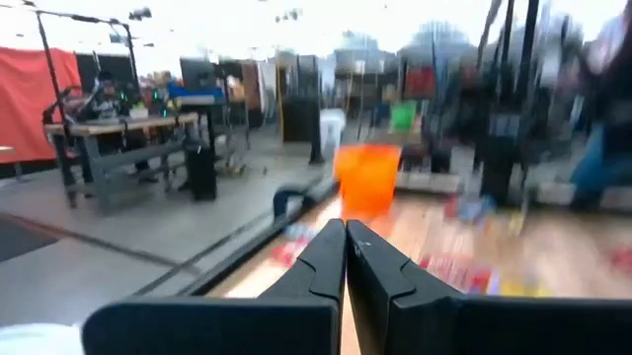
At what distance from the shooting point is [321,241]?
3.32 inches

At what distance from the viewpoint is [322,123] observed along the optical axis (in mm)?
5077

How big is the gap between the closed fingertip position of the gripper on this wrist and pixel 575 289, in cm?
45.3

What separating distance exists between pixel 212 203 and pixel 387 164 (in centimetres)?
300.9

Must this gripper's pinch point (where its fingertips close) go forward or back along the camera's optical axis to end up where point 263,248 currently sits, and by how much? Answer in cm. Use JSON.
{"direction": "forward", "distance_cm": 42.9}

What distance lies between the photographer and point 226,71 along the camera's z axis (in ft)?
16.65

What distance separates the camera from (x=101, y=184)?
3100 mm

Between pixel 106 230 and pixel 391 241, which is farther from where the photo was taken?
pixel 106 230

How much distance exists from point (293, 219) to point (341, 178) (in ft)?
0.45

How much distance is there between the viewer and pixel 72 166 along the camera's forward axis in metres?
3.36

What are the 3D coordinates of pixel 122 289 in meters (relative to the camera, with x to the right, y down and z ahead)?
(-1.174, 0.659, 1.907)

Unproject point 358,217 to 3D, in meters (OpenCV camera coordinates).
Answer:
(0.084, 0.077, 0.659)

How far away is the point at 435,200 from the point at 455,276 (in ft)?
1.05

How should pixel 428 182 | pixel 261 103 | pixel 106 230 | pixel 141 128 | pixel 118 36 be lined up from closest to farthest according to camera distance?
pixel 428 182
pixel 106 230
pixel 141 128
pixel 118 36
pixel 261 103

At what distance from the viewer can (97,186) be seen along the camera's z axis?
10.116ft

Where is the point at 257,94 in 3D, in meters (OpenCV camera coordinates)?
(-1.013, -1.434, 5.328)

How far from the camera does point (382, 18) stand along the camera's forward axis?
4293 mm

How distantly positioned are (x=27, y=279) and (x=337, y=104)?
13.156 ft

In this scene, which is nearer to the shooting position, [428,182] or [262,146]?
[428,182]

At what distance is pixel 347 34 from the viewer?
14.921 feet

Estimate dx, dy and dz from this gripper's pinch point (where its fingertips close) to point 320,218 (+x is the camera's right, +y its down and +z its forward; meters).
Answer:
(-0.005, 0.059, 0.547)

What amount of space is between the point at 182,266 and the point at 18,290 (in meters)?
0.93

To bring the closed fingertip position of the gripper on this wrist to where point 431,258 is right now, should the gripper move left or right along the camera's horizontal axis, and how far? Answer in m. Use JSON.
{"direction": "right", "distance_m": 0.165}

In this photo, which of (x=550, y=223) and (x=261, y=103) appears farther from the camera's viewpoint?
(x=261, y=103)

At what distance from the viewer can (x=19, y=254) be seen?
7.738ft

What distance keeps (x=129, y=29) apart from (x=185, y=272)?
3621 mm

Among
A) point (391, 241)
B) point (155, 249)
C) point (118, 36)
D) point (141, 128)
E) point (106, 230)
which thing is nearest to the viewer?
point (391, 241)
